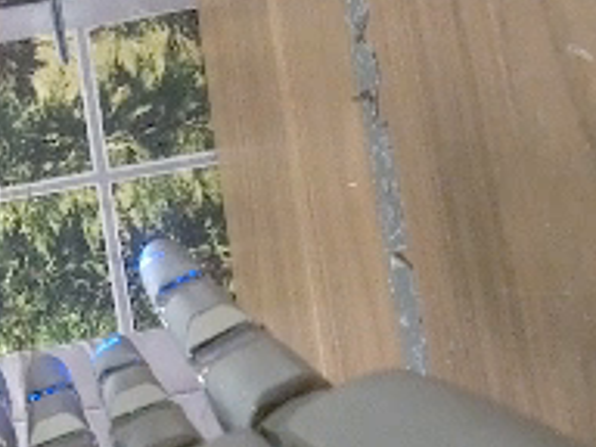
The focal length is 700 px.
1. Roughly how far is pixel column 187, row 162 from pixel column 128, row 110 in the actual scene (millimeters)? Digits only.
60
2. From the camera's point of view, is pixel column 128, row 110 more than 300 millimetres away? True or false?
True
3. Depth reading at pixel column 187, row 162 (millimeters)? Digits only.
553
